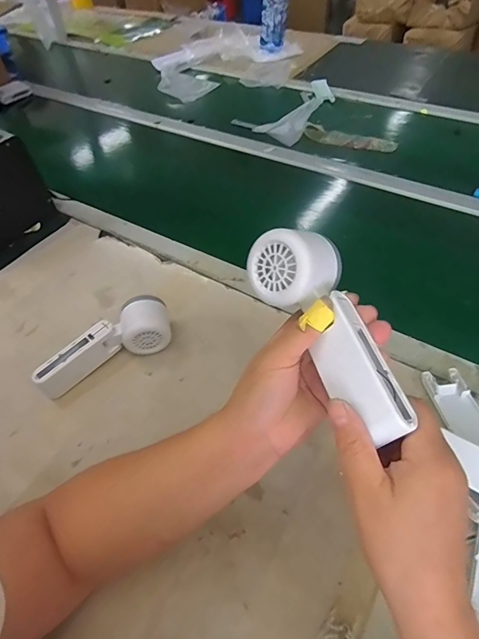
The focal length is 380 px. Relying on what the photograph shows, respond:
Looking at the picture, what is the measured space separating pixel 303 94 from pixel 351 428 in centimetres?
97.1

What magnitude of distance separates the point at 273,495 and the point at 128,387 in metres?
0.202

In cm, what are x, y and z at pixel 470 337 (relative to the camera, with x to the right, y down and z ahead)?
(40.6, 3.1, 67.7)

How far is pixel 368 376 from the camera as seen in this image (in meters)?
0.244

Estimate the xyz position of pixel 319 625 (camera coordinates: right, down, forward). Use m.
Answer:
(0.064, 0.243, 0.315)

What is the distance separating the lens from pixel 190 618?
0.320 meters

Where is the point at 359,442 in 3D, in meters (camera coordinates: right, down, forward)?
(0.071, 0.073, 0.232)

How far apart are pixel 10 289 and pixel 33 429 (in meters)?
0.242

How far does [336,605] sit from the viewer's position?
1.056ft

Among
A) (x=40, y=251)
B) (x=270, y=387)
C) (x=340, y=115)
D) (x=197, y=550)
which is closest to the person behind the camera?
(x=270, y=387)

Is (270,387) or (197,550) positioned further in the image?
(197,550)

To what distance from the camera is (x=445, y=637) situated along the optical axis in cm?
20.5

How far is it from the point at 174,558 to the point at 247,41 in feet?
4.250

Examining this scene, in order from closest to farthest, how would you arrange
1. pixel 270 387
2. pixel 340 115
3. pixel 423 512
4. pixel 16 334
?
pixel 423 512, pixel 270 387, pixel 16 334, pixel 340 115

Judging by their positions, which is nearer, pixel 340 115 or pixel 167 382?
pixel 167 382

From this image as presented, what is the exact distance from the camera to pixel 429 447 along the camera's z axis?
0.740 feet

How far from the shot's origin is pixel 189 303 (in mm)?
534

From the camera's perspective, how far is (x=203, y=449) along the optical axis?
0.279 m

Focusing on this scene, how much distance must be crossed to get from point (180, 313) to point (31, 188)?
0.333m

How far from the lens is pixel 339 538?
34.7cm

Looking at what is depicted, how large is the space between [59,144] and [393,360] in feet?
3.976

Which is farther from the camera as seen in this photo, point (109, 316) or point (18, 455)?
point (109, 316)

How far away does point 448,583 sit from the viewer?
0.213m
